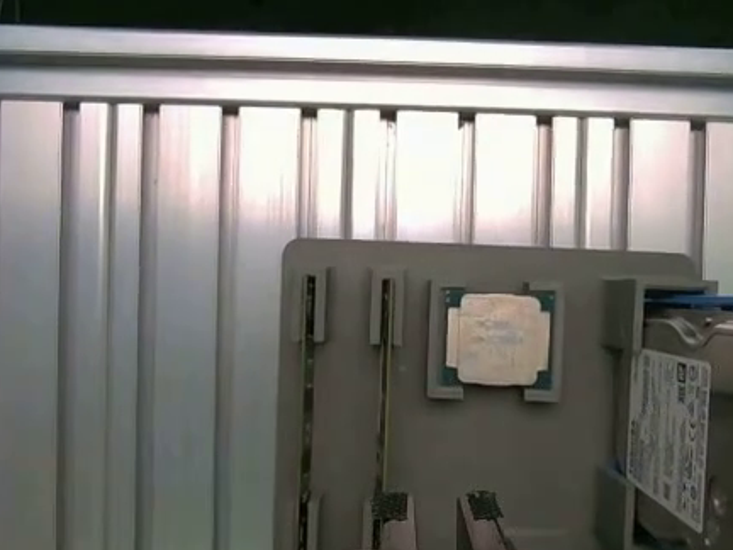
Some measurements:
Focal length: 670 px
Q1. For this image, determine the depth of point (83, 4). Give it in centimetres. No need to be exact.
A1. Estimated at 116cm.

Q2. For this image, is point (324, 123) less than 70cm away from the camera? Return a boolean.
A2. true

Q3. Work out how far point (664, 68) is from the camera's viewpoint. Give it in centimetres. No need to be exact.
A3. Point (664, 68) sits about 34cm away.

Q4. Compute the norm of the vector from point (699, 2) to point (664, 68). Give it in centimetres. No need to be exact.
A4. Estimated: 99cm.

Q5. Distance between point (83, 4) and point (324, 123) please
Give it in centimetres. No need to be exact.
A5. About 102cm apart.

